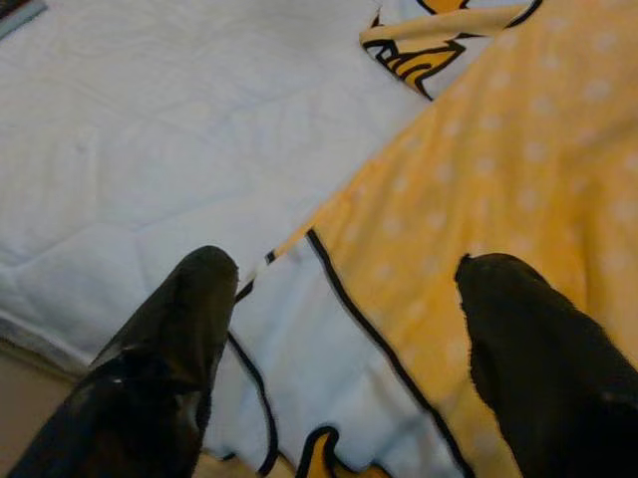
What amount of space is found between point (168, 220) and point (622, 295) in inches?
10.17

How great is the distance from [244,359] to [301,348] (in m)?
0.034

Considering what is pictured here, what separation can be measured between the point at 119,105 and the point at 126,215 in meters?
0.121

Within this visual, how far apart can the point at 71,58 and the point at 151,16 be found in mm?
98

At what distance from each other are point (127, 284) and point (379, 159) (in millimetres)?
182

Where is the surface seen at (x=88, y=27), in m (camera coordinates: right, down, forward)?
(-0.241, -0.227, 0.431)

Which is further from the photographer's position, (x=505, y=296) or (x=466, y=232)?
(x=466, y=232)

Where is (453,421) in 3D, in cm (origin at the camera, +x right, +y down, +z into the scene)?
(6.9, 9.1, 20.1)

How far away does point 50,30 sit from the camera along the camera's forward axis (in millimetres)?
430

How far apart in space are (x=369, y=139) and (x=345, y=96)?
55 mm

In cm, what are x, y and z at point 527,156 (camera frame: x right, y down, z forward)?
(11.5, -4.4, 21.6)

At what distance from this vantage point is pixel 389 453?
8.52 inches

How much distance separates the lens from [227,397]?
0.240 meters

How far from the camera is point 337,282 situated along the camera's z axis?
0.740ft

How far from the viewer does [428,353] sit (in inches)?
8.11

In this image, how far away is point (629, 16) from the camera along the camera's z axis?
21.0 cm

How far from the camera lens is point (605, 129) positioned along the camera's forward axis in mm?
199

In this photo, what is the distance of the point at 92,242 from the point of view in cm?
28.4

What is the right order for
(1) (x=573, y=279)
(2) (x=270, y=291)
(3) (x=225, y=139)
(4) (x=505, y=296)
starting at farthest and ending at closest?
(3) (x=225, y=139) > (2) (x=270, y=291) > (1) (x=573, y=279) > (4) (x=505, y=296)

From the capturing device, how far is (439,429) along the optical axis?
206 millimetres

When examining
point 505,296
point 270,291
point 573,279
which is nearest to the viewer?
point 505,296

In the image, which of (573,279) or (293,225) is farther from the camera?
(293,225)

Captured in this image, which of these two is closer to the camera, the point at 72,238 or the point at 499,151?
the point at 499,151
